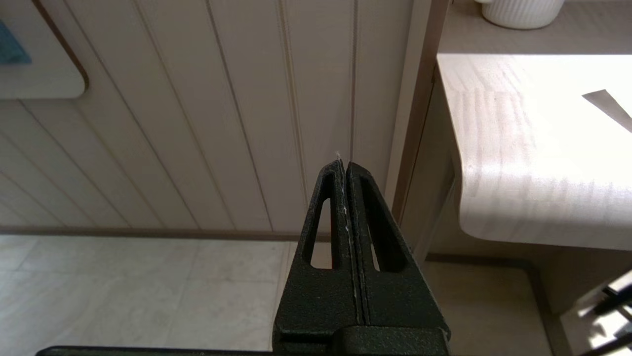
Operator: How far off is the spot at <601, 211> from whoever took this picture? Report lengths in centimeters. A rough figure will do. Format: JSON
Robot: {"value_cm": 24}
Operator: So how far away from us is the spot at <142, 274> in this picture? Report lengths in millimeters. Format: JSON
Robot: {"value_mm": 1061}
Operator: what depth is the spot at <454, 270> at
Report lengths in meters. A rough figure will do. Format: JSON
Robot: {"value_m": 0.99}
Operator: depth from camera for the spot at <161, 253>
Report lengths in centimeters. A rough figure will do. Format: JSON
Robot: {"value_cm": 110}
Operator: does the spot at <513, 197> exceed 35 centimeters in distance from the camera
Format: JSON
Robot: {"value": false}
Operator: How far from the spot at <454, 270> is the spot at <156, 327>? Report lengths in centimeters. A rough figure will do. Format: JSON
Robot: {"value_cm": 92}
